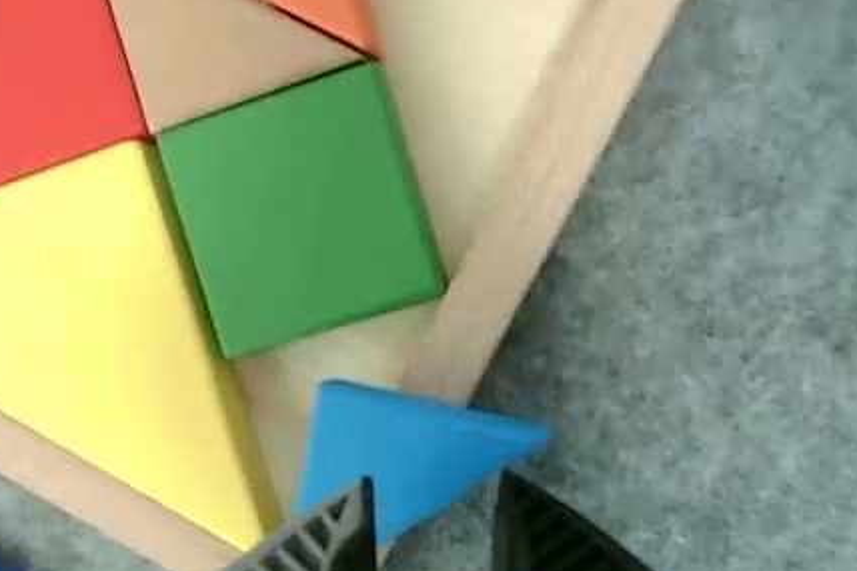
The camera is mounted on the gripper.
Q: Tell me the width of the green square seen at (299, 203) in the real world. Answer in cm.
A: 3.5 cm
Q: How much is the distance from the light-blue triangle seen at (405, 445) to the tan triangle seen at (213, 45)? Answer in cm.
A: 6.5 cm
